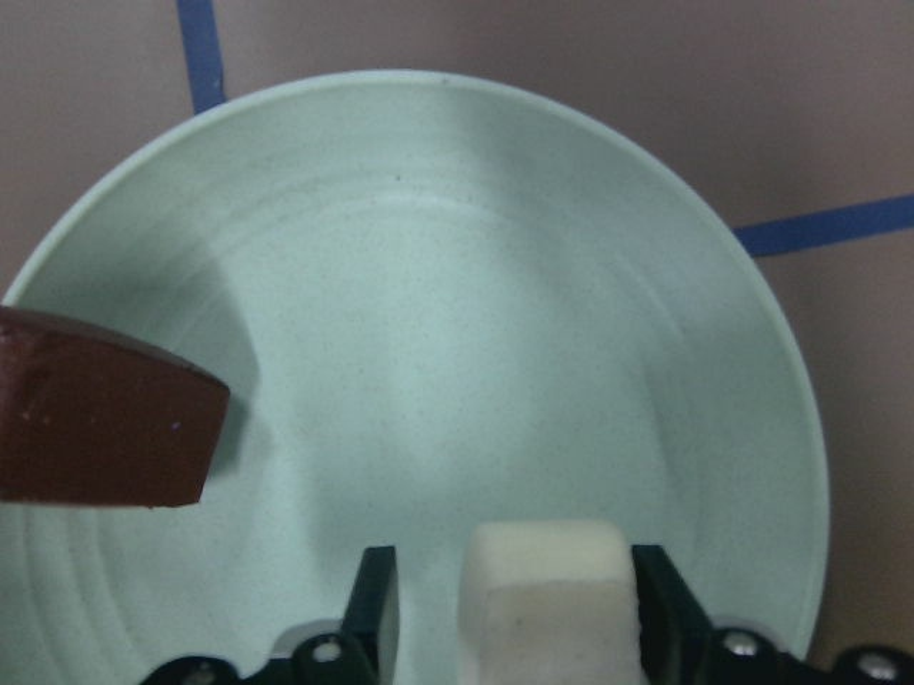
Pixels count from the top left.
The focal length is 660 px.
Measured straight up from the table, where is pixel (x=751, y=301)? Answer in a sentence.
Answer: Relative to the table, the height of pixel (x=751, y=301) is 2.5 centimeters.
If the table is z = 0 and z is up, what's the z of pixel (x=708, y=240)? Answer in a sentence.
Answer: Relative to the table, the height of pixel (x=708, y=240) is 2.5 centimeters.
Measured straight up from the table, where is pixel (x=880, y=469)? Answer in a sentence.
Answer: Pixel (x=880, y=469) is 0.0 centimeters above the table.
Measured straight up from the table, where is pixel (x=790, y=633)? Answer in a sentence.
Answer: Relative to the table, the height of pixel (x=790, y=633) is 2.2 centimeters.
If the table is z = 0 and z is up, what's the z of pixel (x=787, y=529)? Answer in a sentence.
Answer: Pixel (x=787, y=529) is 2.0 centimeters above the table.
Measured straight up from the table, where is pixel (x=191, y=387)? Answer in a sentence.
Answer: Measured up from the table, pixel (x=191, y=387) is at 2.9 centimeters.
